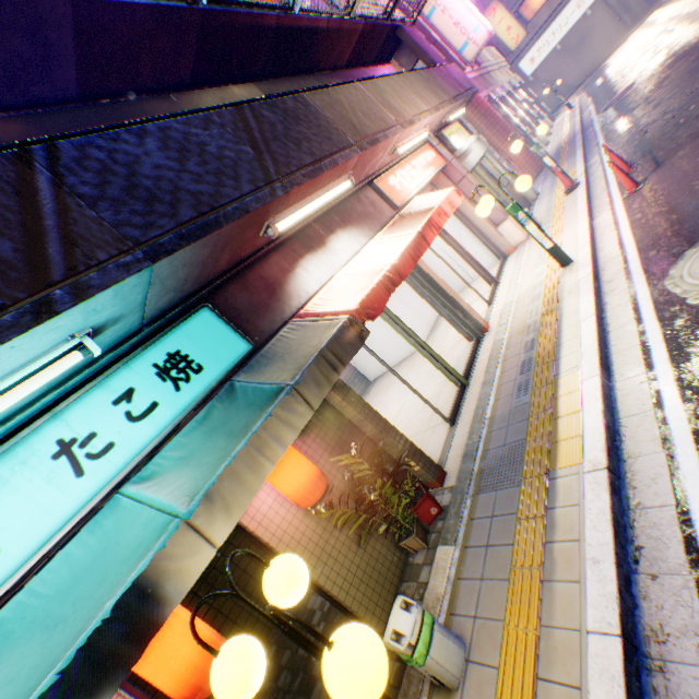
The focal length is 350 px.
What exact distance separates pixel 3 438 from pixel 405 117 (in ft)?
26.3

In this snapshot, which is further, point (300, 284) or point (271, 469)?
point (300, 284)

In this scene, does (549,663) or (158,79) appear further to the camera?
(158,79)

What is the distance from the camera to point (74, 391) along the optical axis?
3000 mm

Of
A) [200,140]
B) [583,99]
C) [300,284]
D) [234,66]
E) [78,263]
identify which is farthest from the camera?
[583,99]

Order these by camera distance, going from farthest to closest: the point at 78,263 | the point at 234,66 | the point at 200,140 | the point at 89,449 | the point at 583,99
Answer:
1. the point at 583,99
2. the point at 234,66
3. the point at 200,140
4. the point at 89,449
5. the point at 78,263

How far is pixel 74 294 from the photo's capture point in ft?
7.70

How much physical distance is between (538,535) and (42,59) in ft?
24.4

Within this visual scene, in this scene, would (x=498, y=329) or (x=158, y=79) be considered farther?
(x=498, y=329)

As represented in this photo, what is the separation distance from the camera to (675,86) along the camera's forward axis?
10.2 meters

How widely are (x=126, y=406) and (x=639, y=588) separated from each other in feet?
14.3

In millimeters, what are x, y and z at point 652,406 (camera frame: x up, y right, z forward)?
(-591, 3125, 3604)

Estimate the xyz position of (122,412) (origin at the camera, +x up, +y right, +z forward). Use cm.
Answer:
(-55, -197, 304)

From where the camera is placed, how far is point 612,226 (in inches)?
281

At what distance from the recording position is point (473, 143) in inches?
474

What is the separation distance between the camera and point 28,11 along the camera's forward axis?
3621mm

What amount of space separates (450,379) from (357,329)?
11.3 feet

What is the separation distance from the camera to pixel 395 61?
12.6m

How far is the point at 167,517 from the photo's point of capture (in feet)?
7.95

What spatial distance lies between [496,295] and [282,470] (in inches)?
299

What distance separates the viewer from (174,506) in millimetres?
2443

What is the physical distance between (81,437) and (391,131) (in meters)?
6.69

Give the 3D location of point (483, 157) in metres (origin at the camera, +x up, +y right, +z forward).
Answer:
(6.93, 4.84, 12.64)
